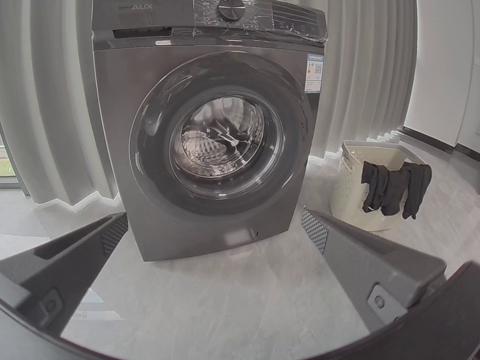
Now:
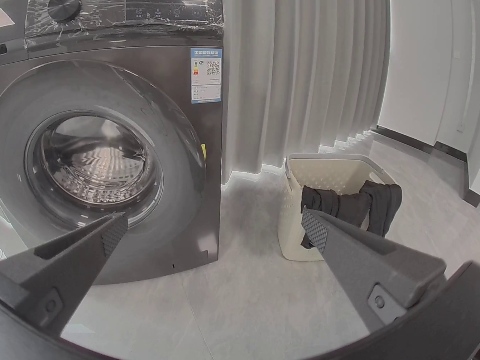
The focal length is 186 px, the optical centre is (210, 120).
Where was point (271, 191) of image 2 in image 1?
[318, 178]
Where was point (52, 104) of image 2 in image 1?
[217, 85]
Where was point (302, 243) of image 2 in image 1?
[364, 207]
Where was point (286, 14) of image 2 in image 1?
[334, 23]
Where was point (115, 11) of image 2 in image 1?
[267, 20]
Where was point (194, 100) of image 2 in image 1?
[306, 91]
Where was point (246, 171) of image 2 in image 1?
hidden
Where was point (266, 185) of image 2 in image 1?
[313, 173]
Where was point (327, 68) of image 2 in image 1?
[365, 71]
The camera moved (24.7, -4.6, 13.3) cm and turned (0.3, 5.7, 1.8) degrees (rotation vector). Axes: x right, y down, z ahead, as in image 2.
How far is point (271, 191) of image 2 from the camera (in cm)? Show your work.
In image 1: (318, 178)
Lens distortion: too large to triangulate
Estimated depth ≈ 98.6 cm
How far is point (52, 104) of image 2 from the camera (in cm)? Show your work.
In image 1: (217, 85)
Lens distortion: too large to triangulate
Estimated depth ≈ 26.2 cm
